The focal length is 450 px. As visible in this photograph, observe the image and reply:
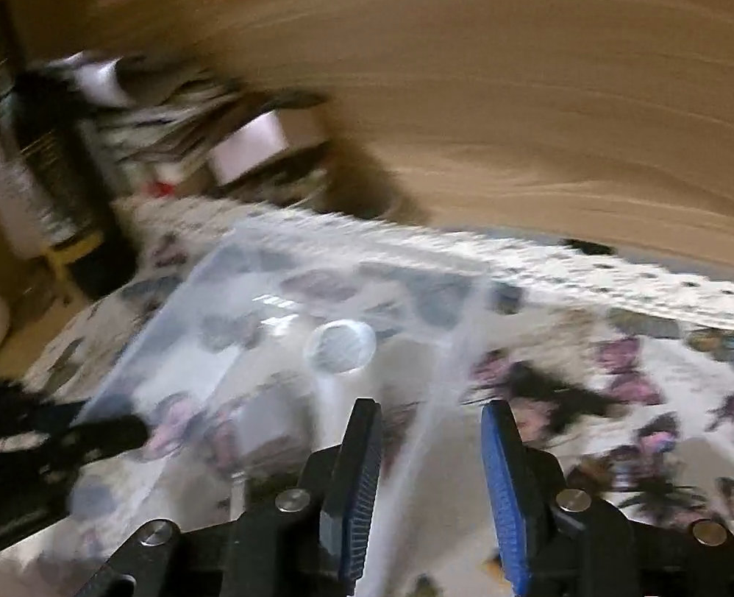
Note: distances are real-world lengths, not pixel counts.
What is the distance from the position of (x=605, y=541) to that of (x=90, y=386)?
0.339 metres

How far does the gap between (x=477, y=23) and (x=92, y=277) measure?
0.379m

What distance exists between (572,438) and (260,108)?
320mm

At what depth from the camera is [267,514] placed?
75 mm

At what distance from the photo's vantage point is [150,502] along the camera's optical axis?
224 millimetres

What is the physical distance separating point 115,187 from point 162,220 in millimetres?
56

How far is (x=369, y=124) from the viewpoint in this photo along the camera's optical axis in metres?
0.367

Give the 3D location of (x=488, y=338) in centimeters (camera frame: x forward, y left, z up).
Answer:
(27.6, -7.6, -2.5)

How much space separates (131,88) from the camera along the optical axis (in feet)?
1.045

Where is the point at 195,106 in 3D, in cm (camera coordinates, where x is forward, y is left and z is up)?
(32.8, 14.4, 15.4)

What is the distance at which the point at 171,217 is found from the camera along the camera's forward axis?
36.7 cm

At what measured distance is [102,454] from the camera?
0.575 ft

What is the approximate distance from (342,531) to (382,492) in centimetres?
15.6

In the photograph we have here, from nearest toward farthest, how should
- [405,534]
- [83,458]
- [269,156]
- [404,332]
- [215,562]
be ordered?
1. [215,562]
2. [83,458]
3. [405,534]
4. [404,332]
5. [269,156]

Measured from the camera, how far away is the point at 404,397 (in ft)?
0.837

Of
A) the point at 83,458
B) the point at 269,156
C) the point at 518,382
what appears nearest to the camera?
the point at 83,458

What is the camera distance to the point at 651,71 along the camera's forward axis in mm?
239

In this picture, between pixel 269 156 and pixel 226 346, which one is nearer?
pixel 226 346

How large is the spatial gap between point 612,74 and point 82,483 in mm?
444

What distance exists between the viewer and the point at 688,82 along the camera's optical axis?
23.0cm

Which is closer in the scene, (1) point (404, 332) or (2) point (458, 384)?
(2) point (458, 384)

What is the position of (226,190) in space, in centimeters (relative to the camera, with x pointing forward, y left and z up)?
(36.4, 12.0, 9.0)

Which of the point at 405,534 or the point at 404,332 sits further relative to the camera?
the point at 404,332
